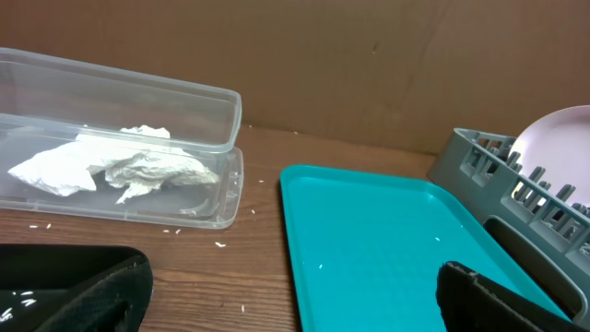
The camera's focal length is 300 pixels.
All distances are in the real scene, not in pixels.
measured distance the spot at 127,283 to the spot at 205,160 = 29.3 centimeters
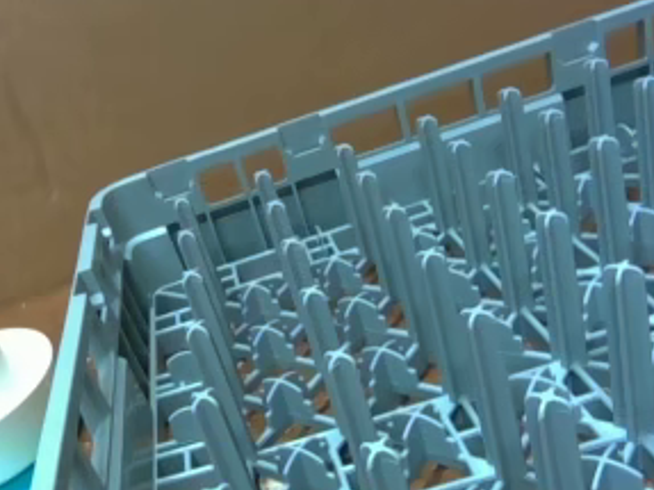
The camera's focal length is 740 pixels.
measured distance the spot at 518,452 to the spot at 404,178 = 24.2 centimeters
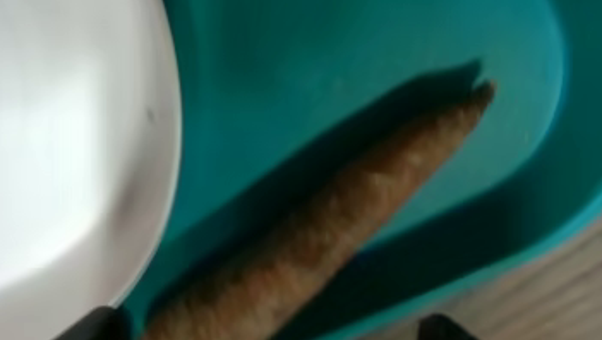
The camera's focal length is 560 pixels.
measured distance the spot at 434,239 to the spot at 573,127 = 4.5 centimeters
